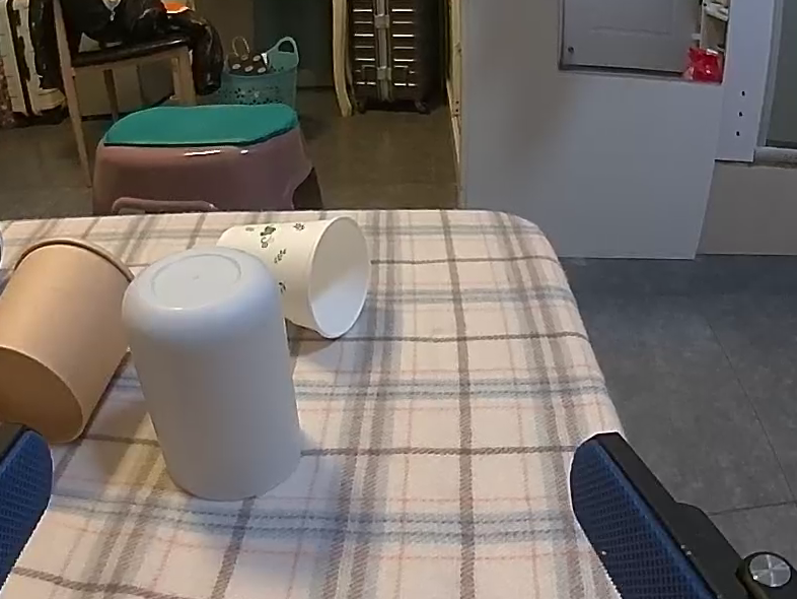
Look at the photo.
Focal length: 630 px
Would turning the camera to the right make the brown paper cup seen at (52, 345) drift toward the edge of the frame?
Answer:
yes
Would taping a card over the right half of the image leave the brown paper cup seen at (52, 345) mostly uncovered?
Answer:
yes
